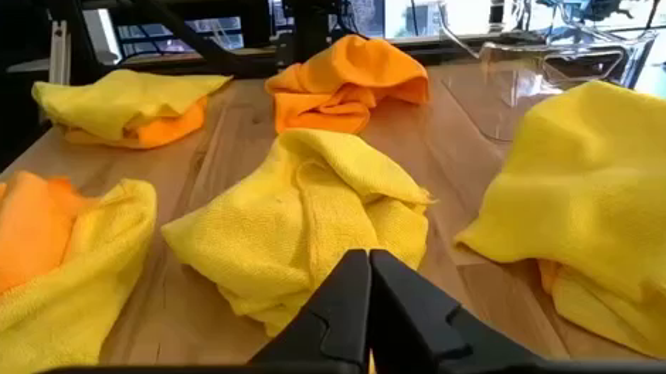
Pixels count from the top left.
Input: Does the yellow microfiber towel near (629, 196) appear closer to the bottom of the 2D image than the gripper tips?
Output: No.
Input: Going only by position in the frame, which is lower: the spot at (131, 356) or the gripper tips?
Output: The spot at (131, 356).
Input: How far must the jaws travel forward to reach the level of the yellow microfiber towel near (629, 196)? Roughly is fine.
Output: 17 cm.
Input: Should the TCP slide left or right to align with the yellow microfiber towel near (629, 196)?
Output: Right.
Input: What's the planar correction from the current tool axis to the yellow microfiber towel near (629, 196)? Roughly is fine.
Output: Right: 18 cm, down: 5 cm.
